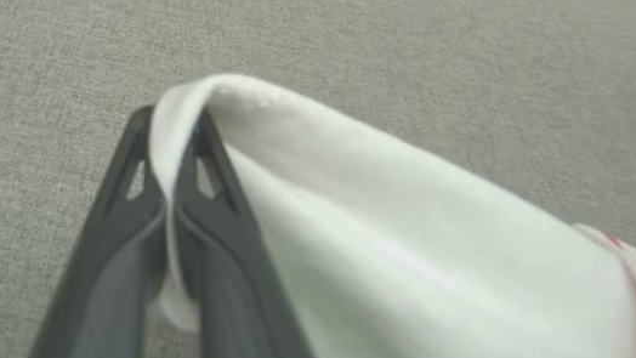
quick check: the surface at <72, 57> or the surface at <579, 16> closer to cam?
the surface at <72, 57>
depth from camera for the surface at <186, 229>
~7.9 centimeters
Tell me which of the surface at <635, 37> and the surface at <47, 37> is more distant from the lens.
the surface at <635, 37>
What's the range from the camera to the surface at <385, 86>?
~25.5 centimeters
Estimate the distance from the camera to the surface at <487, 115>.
~26.6 centimeters
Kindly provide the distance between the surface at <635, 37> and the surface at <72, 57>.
~31.5 centimeters
